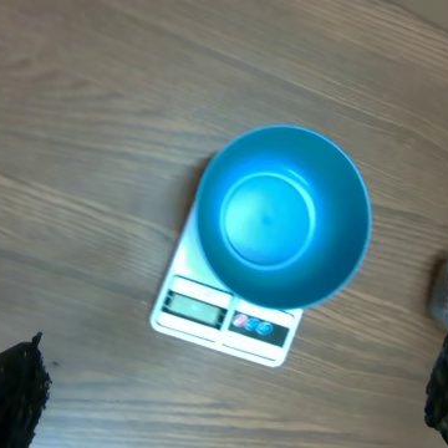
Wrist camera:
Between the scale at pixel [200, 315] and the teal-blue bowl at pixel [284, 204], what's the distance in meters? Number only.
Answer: 0.148
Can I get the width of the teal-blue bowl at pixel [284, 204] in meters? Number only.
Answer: 0.166
